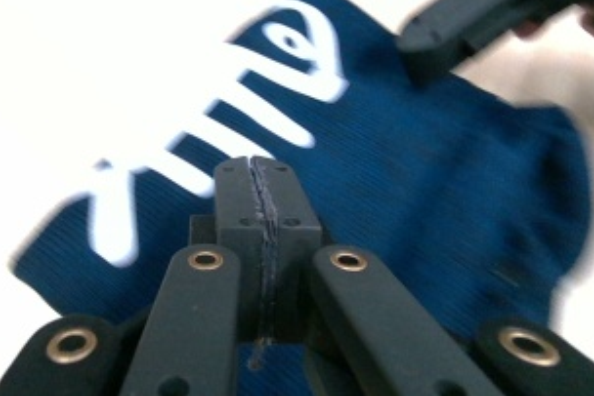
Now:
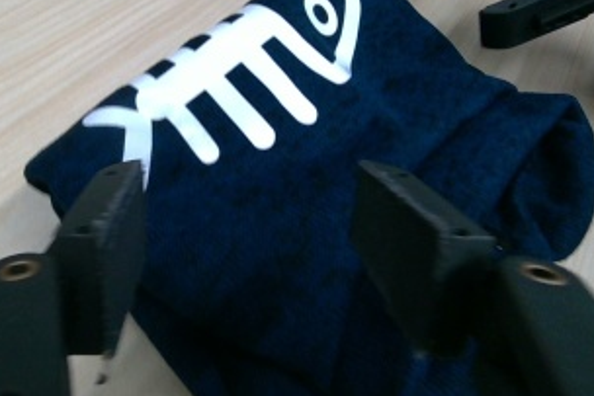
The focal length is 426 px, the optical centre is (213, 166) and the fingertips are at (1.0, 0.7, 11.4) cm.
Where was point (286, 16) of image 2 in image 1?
[259, 50]
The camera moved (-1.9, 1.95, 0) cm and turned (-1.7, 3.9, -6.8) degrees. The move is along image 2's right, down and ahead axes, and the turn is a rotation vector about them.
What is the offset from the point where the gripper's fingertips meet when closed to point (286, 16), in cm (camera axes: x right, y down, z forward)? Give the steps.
Same point in image 1: (259, 50)
Lens distortion: small
With the camera's turn undone = (259, 50) rotated by (1.7, -3.9, 6.8) degrees = (244, 42)
Parallax in x = 244 - 286 = -42 px
Pixels from centre = 244 - 213 = 31 px
Depth = (focal length · move right - pixels from centre · move ahead) / parallax = (426 · (-1.9) - 31 · 0) / (-42) = (-809.4 - 0) / (-42) = -809.4 / (-42) = 19.3 cm
Right of the camera = (x - centre x) · depth / focal length = (286 - 213) · 19.3 / 426 = 3.3 cm
Down from the camera = (y - centre y) · depth / focal length = (16 - 166) · 19.3 / 426 = -6.8 cm
From the fingertips = (right, down, depth) - fingertips = (3.3, -6.8, 19.3) - (1.0, 0.7, 11.4) = (2.3, -7.5, 7.9) cm
Between the fingers? no
